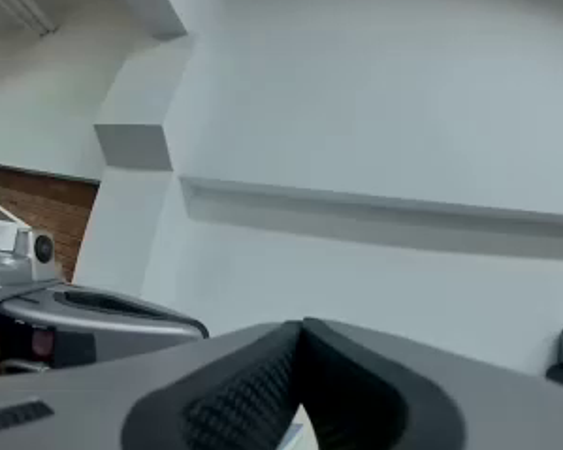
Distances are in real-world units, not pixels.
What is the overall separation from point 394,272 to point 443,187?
1.272 feet

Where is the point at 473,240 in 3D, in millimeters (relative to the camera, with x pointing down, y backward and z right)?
(85, -1054, 796)

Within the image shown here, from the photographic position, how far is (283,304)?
45.92 inches

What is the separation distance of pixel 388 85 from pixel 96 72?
6.878 ft

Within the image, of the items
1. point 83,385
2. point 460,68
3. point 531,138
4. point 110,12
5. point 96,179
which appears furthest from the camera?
point 110,12

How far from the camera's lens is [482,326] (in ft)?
3.164

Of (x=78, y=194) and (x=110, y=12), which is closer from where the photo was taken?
(x=78, y=194)

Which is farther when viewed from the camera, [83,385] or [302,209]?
[302,209]

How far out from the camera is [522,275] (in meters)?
0.966

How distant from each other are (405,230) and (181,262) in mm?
1008

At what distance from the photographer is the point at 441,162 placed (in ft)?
3.346

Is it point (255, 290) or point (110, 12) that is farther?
point (110, 12)

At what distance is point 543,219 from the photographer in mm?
902

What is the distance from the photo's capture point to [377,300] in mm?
1089

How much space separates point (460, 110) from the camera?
1059mm

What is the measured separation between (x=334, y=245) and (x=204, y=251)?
0.587m

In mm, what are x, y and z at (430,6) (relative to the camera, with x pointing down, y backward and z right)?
(-1286, -1264, 895)

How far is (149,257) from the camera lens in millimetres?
1141

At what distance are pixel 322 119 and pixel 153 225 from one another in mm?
867

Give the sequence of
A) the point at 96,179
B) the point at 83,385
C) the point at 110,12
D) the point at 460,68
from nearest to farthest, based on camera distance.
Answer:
the point at 83,385, the point at 460,68, the point at 96,179, the point at 110,12

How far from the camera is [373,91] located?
1168mm

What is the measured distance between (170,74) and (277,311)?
1.191 m

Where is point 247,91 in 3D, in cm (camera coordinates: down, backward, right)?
(-65.9, -130.6, -17.5)
